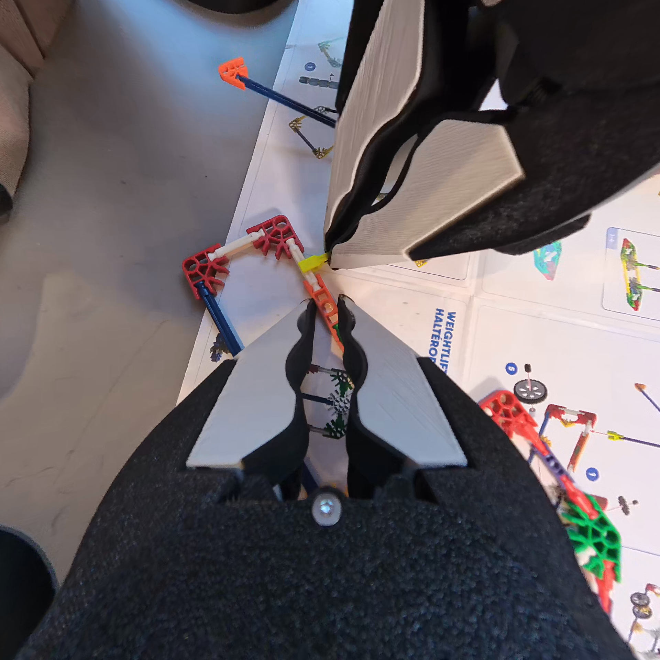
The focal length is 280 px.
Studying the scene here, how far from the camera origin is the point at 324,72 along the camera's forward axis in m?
0.18

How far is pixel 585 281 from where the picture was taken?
158 mm

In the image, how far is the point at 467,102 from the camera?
89mm

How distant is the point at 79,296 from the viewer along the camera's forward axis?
0.15m

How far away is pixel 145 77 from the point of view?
176 mm

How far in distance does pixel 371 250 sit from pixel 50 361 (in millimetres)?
177

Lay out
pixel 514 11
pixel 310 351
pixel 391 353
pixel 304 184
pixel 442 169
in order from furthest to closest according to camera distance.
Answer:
pixel 304 184
pixel 310 351
pixel 391 353
pixel 442 169
pixel 514 11

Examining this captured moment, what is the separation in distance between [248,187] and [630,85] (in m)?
0.16

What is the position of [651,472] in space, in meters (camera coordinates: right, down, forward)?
(0.165, 0.073, 0.142)

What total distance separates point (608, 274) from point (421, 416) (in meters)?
0.17

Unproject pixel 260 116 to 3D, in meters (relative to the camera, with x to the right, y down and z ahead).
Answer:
(-0.043, -0.133, 0.173)

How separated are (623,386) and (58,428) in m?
0.30

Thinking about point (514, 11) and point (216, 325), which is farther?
point (216, 325)

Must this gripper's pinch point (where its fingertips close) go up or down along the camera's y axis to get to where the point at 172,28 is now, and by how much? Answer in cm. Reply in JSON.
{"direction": "up", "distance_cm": 18.4}

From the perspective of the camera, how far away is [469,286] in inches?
6.21

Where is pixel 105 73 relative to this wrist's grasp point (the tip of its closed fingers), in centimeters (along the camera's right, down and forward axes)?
(-14.3, -14.9, 2.3)

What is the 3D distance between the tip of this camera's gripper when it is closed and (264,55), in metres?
0.17

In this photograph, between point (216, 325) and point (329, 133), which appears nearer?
point (216, 325)

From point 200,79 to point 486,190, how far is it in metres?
0.20

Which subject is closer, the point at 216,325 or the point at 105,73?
the point at 216,325

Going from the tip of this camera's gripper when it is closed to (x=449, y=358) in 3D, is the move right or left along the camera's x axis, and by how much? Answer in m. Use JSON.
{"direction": "right", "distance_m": 0.066}

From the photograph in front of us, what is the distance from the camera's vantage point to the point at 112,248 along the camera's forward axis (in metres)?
0.16

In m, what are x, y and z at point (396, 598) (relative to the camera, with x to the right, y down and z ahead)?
(0.010, 0.040, 0.041)

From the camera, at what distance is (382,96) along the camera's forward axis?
0.08m

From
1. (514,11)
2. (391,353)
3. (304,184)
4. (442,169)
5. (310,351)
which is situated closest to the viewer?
(514,11)

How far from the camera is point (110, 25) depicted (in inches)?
7.15

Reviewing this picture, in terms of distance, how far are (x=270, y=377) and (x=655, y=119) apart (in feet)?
0.32
